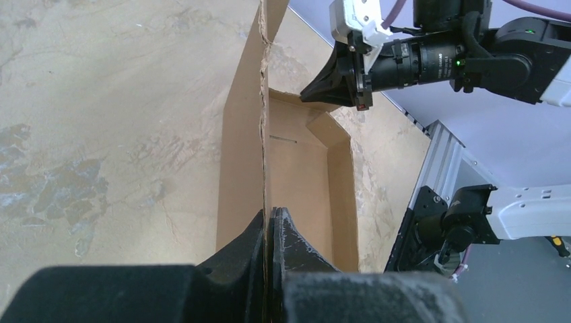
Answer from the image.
Query: Camera distance of the point at x=298, y=115? Use millimeters.
Result: about 495 millimetres
Query: Camera distance of the point at x=387, y=202? Use millimeters.
Result: about 543 millimetres
Query: Camera distance of the point at x=31, y=144? Use millimeters.
Result: about 333 millimetres
Query: Camera distance of the point at x=152, y=302? Use millimeters.
Result: about 30 millimetres
Query: Camera distance of the point at x=76, y=51? Use millimeters.
Result: about 392 millimetres
Query: Camera distance of the point at x=390, y=198? Use millimeters.
Result: about 550 millimetres
Query: Not the pixel distance, the real one: how far is the point at x=298, y=115 from the point at x=76, y=51? Use millimeters.
Result: about 332 millimetres
